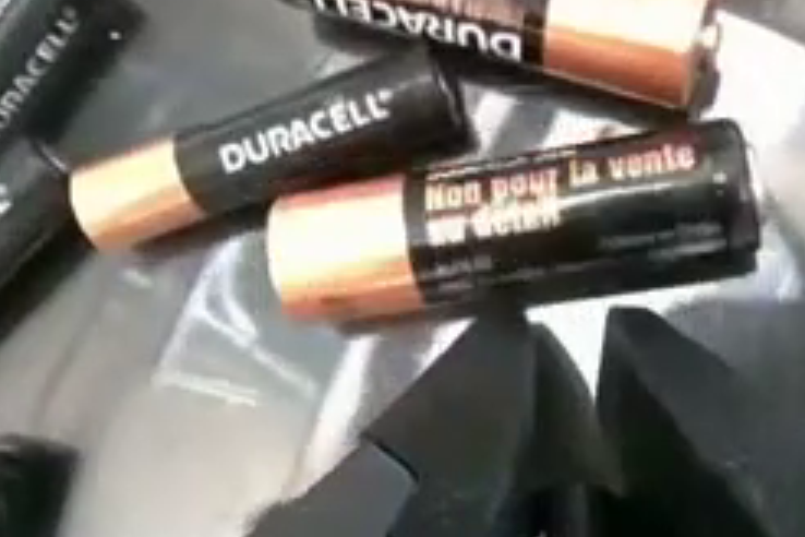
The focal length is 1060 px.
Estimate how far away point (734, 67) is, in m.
0.113
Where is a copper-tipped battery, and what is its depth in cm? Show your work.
Location: (620, 214)
Opposite edges: (273, 272), (754, 192)
Size in pixels = sqrt((754 - 273)**2 + (272 - 192)**2) = 488 px
Physical size ~ 4.9 cm
Distance = focal length * physical size / size in pixels = 1060 * 4.9 / 488 = 10.6 cm
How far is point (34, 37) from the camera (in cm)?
12.7
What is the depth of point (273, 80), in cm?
12.6
